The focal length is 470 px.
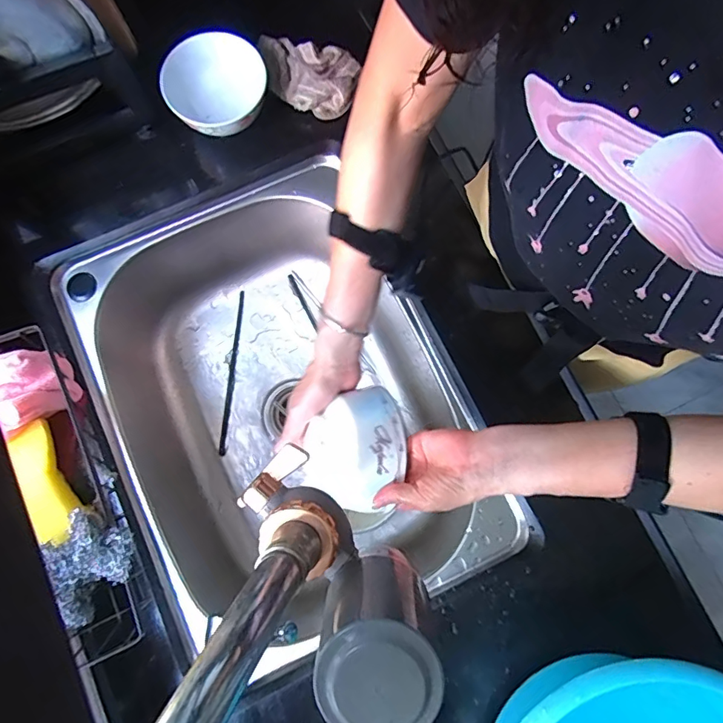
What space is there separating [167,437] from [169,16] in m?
0.59

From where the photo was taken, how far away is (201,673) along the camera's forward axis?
0.632 feet

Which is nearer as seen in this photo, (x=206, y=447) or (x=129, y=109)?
(x=129, y=109)

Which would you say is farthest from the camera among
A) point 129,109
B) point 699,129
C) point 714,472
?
point 129,109

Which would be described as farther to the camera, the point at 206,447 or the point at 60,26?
the point at 206,447

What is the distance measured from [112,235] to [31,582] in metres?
0.40

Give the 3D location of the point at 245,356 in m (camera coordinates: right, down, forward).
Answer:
(-0.190, -0.008, 0.774)

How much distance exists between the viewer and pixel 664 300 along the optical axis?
0.867 feet

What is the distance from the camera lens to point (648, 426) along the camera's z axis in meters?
0.35

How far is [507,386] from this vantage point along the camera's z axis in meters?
0.57

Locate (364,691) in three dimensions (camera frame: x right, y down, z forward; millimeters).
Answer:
(1, 154, 221)

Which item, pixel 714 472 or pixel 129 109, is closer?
pixel 714 472

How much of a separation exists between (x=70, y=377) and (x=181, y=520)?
1.220ft

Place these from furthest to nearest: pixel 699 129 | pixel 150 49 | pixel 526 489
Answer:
1. pixel 150 49
2. pixel 526 489
3. pixel 699 129

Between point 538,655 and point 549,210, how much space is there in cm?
46.7

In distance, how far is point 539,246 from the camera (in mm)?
330

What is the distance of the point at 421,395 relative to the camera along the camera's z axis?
69.9 cm

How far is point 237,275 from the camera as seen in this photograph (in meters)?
0.79

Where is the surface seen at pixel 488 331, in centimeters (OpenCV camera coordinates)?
(16.1, -3.8, 59.9)

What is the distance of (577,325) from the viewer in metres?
0.40

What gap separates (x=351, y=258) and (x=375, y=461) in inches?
7.32

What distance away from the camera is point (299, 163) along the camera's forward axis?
2.087 ft

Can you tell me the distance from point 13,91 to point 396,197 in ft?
1.41
